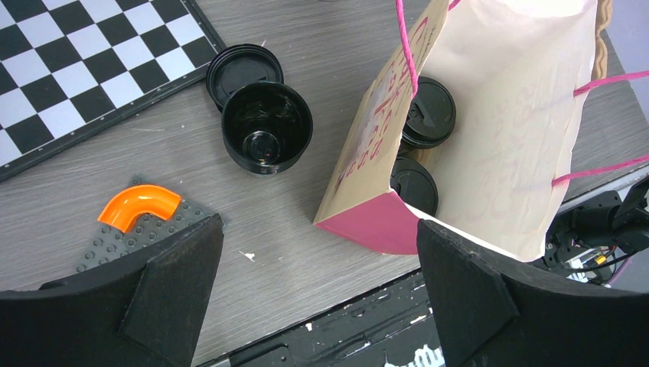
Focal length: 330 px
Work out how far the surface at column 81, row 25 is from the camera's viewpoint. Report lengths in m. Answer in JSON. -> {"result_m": 0.398}
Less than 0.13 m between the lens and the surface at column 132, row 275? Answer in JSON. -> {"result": true}
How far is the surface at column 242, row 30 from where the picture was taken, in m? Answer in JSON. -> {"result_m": 0.469}
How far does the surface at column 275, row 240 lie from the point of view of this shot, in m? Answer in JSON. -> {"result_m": 0.431}
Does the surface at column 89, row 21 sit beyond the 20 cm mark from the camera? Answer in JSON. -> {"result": true}
